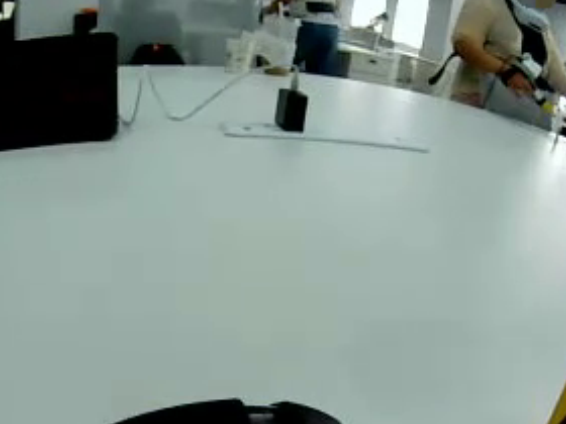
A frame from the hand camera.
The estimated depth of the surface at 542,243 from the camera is 0.415 metres.
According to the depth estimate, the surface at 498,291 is 0.304 metres from the camera.
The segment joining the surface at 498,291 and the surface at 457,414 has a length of 0.146 metres.
